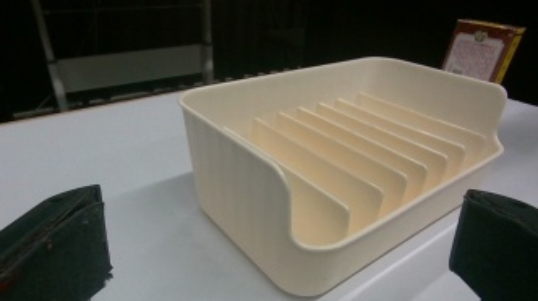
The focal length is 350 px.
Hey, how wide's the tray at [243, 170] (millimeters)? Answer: 239 millimeters
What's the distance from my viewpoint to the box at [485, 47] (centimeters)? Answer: 37.1 centimeters
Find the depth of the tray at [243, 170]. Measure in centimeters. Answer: 19.4 centimeters
